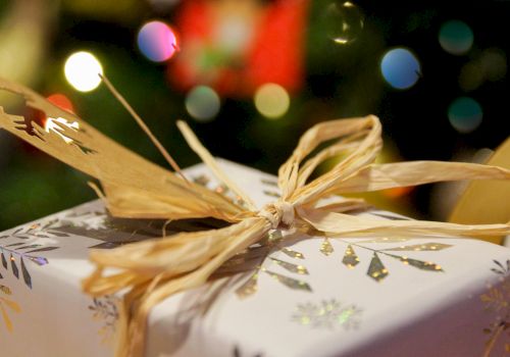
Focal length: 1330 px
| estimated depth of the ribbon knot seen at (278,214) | 52.5 cm. |
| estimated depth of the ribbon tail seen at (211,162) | 57.0 cm. |
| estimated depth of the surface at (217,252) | 49.3 cm. |
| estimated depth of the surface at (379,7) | 68.3 cm. |
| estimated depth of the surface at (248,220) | 51.3 cm. |
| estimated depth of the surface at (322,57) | 69.8 cm. |
